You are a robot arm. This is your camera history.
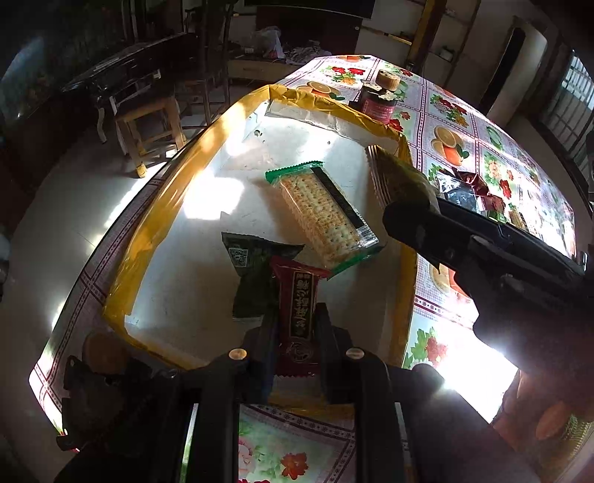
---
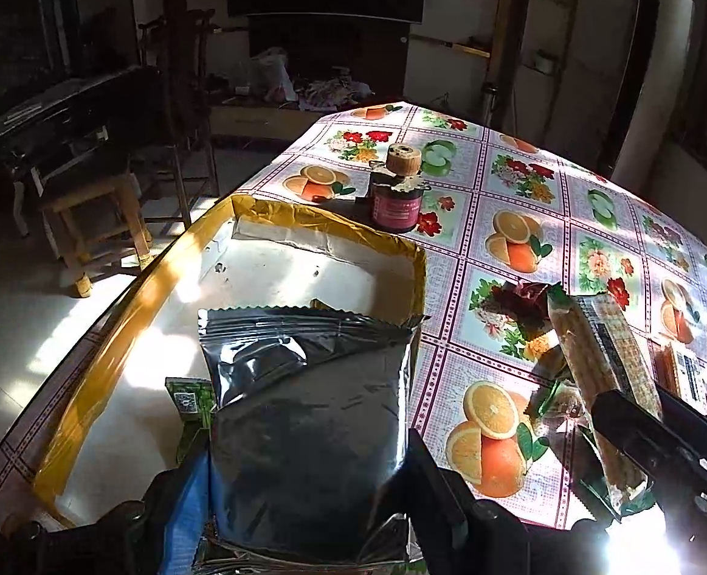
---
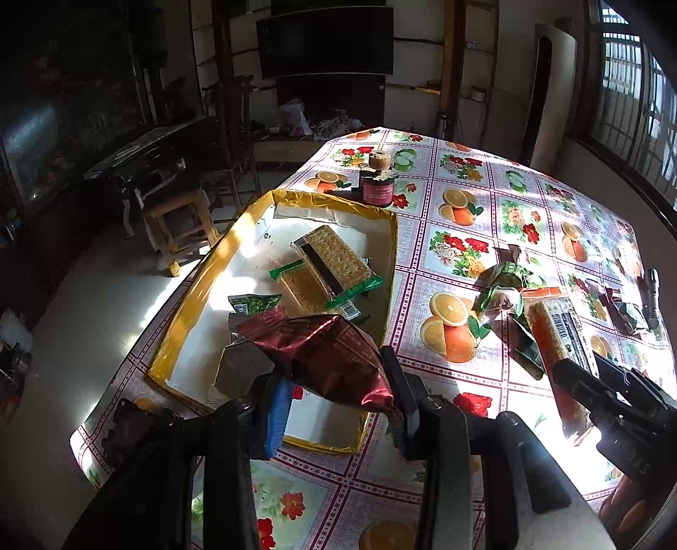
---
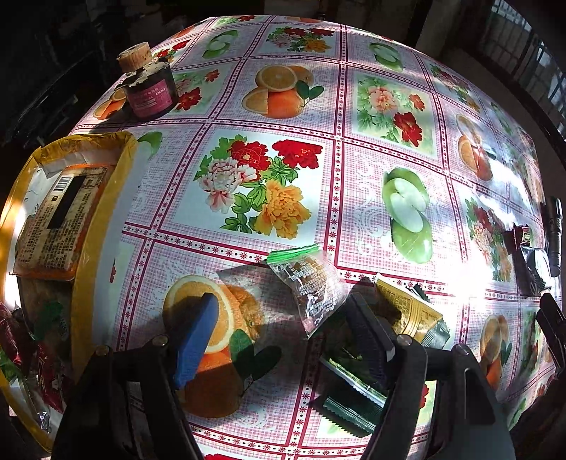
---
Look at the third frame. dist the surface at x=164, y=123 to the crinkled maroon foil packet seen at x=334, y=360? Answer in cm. Roughly 358.5 centimetres.
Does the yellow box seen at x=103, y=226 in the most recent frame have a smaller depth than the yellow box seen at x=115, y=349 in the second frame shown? Yes.
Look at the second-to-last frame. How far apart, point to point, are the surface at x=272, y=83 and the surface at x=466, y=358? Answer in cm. Roughly 282.2 centimetres.
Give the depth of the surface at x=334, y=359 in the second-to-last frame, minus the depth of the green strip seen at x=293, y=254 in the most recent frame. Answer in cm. -2.6 centimetres.
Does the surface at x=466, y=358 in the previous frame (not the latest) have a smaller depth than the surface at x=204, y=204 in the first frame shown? No.
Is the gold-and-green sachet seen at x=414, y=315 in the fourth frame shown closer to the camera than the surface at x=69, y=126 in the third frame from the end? Yes.
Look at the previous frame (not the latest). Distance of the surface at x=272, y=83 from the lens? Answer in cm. Roughly 196.5 centimetres.
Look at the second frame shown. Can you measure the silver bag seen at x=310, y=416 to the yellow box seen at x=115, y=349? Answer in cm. Roughly 17.9 centimetres.
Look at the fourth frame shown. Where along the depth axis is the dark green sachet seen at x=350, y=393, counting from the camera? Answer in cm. Roughly 9.9 centimetres.
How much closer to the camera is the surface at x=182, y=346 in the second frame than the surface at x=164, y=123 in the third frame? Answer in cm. 192.7 centimetres.
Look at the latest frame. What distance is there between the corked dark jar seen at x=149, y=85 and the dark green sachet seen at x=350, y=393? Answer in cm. Roughly 30.3 centimetres.
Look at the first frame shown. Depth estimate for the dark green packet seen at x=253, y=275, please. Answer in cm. Roughly 13.5 centimetres.
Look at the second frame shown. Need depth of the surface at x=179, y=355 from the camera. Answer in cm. Roughly 25.3 centimetres.
